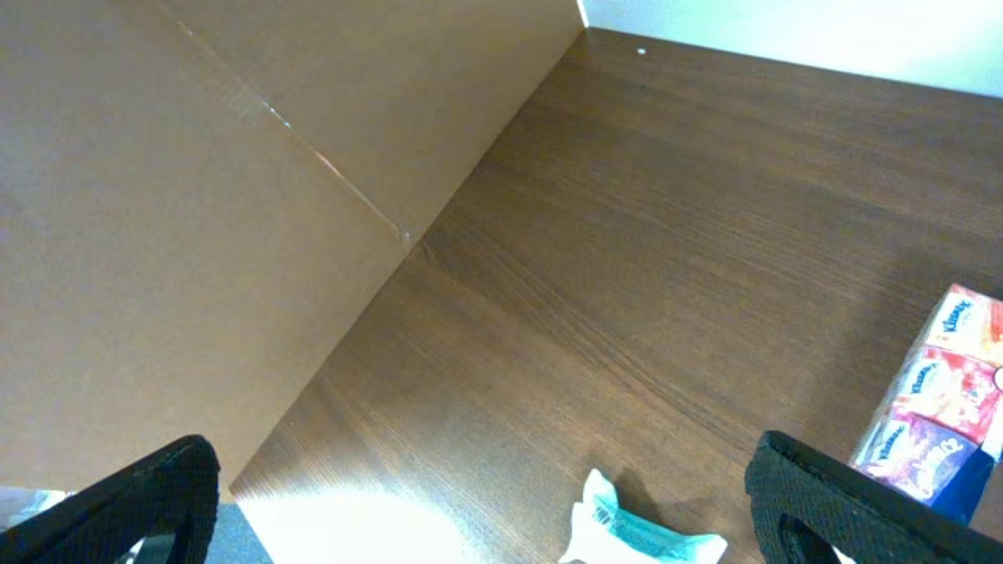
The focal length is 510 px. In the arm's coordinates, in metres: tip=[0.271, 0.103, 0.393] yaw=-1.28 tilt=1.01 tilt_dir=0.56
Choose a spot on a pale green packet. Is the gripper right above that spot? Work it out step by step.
Pale green packet: at (615, 539)
Going straight down, the gripper lands at: (681, 539)
Offset right in the image ≈ -0.049 m
Offset up in the image ≈ -0.001 m
Image right, in the arm's axes = (cos(yaw), sin(yaw)) = (cos(-1.28), sin(-1.28)) = (0.287, -0.958)
Image up, in the arm's axes = (-sin(yaw), cos(yaw)) = (0.958, 0.287)
Move = offset right × image right + offset up × image up = -0.049 × (0.287, -0.958) + (-0.001) × (0.958, 0.287) = (-0.015, 0.047) m
Target = tip + move = (0.271, 0.103) + (-0.015, 0.047) = (0.256, 0.150) m
Distance to move = √((-0.015)² + 0.047²) = 0.049 m
Lined up (within 0.02 m)? 0.049 ≥ 0.02, so no
